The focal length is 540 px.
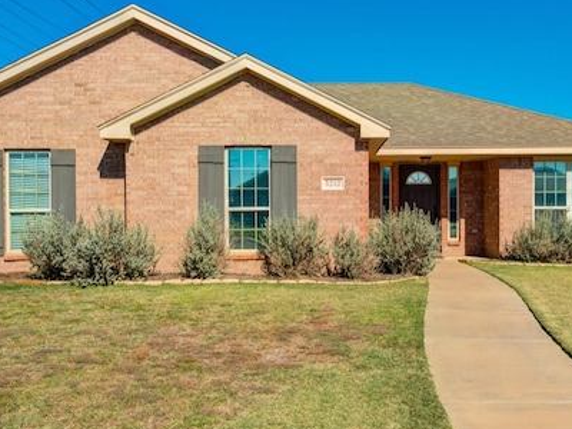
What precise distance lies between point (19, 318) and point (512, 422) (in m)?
6.47

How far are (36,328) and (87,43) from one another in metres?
7.64

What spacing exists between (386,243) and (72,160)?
23.7 feet

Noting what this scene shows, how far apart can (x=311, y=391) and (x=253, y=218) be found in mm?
7041

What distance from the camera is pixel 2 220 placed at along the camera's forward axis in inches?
474

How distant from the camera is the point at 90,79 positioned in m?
12.4

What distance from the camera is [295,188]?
1137 centimetres

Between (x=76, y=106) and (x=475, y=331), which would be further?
(x=76, y=106)

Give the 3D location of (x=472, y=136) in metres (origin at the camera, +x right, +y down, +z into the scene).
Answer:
(5.08, -2.12, 14.46)

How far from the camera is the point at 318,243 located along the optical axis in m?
11.1

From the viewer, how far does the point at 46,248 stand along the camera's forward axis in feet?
35.7

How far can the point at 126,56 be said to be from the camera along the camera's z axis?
1258 centimetres

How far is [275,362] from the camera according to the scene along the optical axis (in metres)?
5.54

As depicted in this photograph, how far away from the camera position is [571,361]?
5682mm

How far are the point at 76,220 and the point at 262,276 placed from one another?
14.6 feet

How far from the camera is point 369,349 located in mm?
5973

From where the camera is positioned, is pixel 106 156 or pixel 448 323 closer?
pixel 448 323

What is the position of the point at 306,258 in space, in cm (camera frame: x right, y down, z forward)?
(43, 88, 1102)

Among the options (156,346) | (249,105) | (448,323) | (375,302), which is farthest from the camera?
(249,105)

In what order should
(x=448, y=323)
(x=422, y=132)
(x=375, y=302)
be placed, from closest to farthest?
(x=448, y=323)
(x=375, y=302)
(x=422, y=132)

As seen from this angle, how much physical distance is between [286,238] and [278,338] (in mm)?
4575

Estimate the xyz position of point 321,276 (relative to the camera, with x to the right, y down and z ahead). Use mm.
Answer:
(730, 1277, 11240)

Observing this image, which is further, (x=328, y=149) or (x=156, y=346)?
(x=328, y=149)
